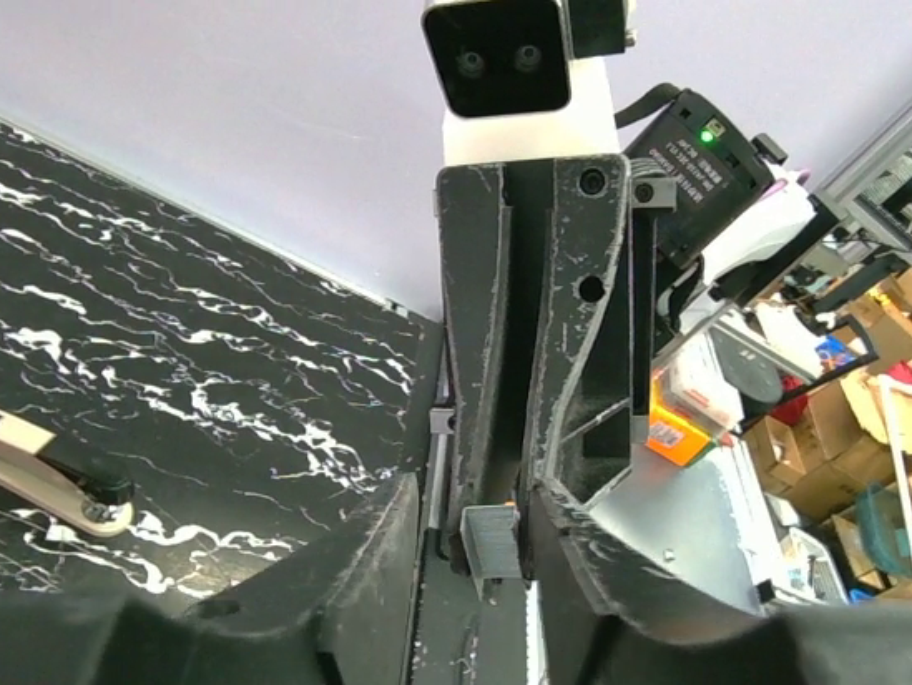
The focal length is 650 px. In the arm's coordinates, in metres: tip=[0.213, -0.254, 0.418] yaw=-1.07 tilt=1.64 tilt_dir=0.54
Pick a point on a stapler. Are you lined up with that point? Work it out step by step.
Stapler: at (72, 481)
Going straight down, the gripper lands at: (453, 508)
Gap right in the image ≈ -0.131 m
Gap up in the image ≈ 0.195 m
Image right, in the arm's axes = (cos(yaw), sin(yaw)) = (cos(-1.07), sin(-1.07)) = (0.480, -0.877)
Image up, in the arm's axes = (-sin(yaw), cos(yaw)) = (0.877, 0.480)
Move = gap right · image right + gap up · image up = -0.131 · (0.480, -0.877) + 0.195 · (0.877, 0.480) = (0.108, 0.208) m
Target = tip + move = (0.213, -0.254) + (0.108, 0.208) = (0.321, -0.046) m
Length of the move = √(0.108² + 0.208²) = 0.234 m
Lined up (within 0.02 m)? 0.234 ≥ 0.02, so no
